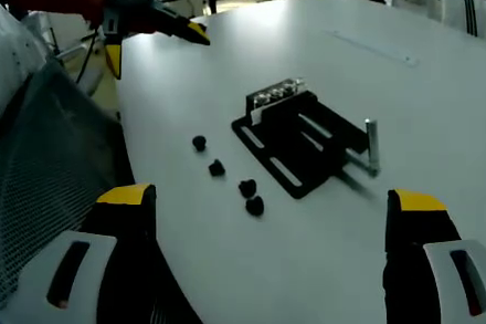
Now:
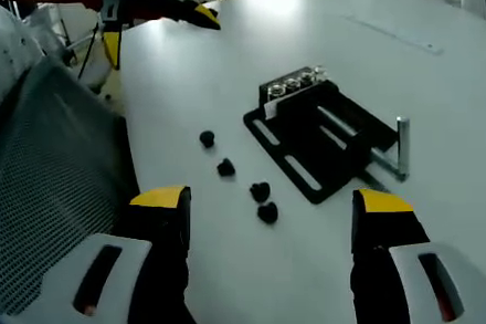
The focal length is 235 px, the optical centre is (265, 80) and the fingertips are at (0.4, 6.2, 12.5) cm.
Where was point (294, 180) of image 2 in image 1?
[278, 179]
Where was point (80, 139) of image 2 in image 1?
[78, 140]
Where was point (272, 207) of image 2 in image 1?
[259, 200]
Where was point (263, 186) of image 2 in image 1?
[250, 183]
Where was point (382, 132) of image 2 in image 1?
[356, 136]
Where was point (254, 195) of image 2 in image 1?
[242, 191]
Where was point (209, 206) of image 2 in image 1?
[201, 202]
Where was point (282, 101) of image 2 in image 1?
[266, 108]
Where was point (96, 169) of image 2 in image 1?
[94, 167]
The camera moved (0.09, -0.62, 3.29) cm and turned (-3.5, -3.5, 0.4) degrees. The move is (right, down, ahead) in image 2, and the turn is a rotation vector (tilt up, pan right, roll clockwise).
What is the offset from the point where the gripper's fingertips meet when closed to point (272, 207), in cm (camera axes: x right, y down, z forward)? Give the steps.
Same point in image 1: (259, 200)
Lens distortion: noticeable, but triangulation still works here
Corrected for the turn = (259, 200) rotated by (3.5, 3.5, -0.4) degrees = (274, 182)
Shift in y = 182 - 207 = -25 px
Pixels from centre = 182 - 80 = 102 px
Depth = (focal length * move down - pixels from centre * move ahead) / shift = (235 * (-0.62) - 102 * 3.29) / (-25) = (-145.7 - 335.58) / (-25) = -481.28 / (-25) = 19.3 cm
Right of the camera ≈ 0.7 cm
Down from the camera ≈ 11.6 cm
Offset = (right, down, depth) - fingertips = (0.7, 11.6, 19.3) - (0.4, 6.2, 12.5) = (0.3, 5.4, 6.8) cm
Between the fingers? no
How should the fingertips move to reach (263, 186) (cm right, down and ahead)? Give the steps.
Same point in image 1: (250, 183)
Lens distortion: small
Corrected for the turn = (250, 183) rotated by (3.5, 3.5, -0.4) degrees = (265, 166)
Shift in y = 166 - 186 = -20 px
Pixels from centre = 166 - 80 = 86 px
Depth = (focal length * move down - pixels from centre * move ahead) / shift = (235 * (-0.62) - 86 * 3.29) / (-20) = (-145.7 - 282.94) / (-20) = -428.64 / (-20) = 21.4 cm
Right of the camera ≈ -0.2 cm
Down from the camera ≈ 10.4 cm
Offset = (right, down, depth) - fingertips = (-0.2, 10.4, 21.4) - (0.4, 6.2, 12.5) = (-0.6, 4.2, 8.9) cm
Between the fingers? no
